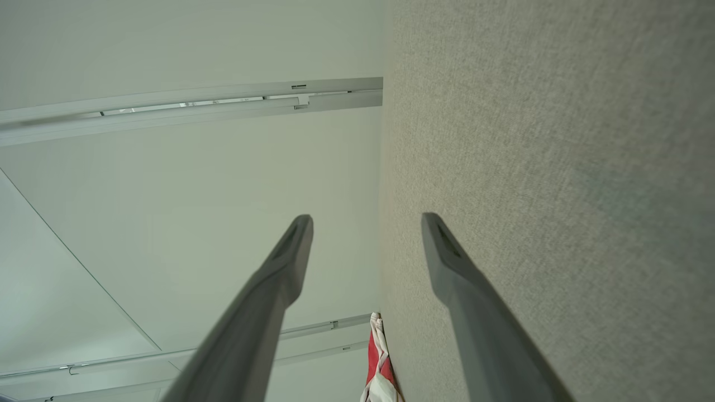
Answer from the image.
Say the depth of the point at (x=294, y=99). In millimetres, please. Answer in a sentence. Looking through the camera, the point at (x=294, y=99) is about 691 millimetres away.
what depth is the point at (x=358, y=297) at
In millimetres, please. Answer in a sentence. The point at (x=358, y=297) lies at roughly 1200 millimetres from the camera.
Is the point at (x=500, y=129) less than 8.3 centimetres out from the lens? no
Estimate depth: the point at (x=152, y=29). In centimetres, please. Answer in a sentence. The point at (x=152, y=29) sits 56.4 centimetres from the camera.
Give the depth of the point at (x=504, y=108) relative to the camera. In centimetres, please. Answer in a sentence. In this image, the depth of the point at (x=504, y=108) is roughly 15.1 centimetres.
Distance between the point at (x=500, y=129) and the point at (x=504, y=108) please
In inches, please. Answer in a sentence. Measured in 3D, the distance from the point at (x=500, y=129) to the point at (x=504, y=108) is 0.4 inches.
